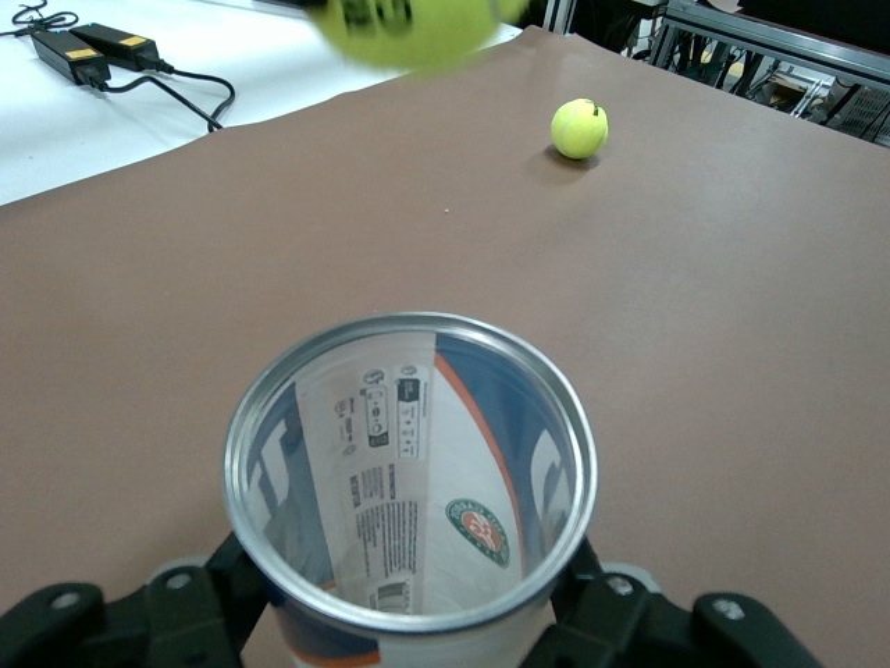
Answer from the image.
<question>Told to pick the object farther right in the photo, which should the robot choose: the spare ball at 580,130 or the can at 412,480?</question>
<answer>the spare ball</answer>
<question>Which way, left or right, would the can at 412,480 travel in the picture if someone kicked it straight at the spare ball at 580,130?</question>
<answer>right</answer>
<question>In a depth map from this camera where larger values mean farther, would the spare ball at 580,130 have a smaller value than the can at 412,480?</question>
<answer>no</answer>
